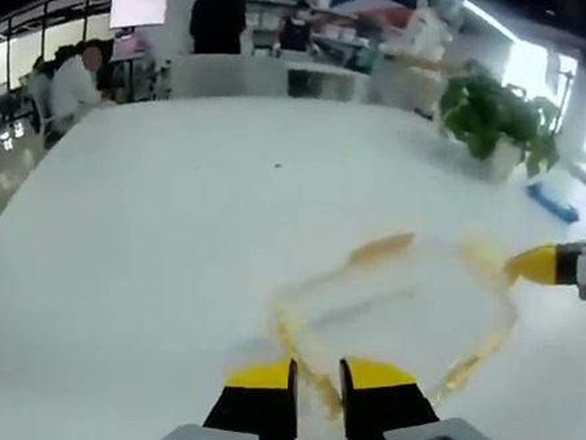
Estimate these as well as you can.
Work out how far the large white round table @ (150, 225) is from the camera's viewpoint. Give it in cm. 33.2 cm
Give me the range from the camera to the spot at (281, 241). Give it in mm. 336 mm
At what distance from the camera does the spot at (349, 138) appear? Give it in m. 0.713 m
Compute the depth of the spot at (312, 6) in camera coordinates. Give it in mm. 3738 mm
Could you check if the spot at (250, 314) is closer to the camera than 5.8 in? Nope
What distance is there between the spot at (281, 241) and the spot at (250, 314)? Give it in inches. 4.4 in
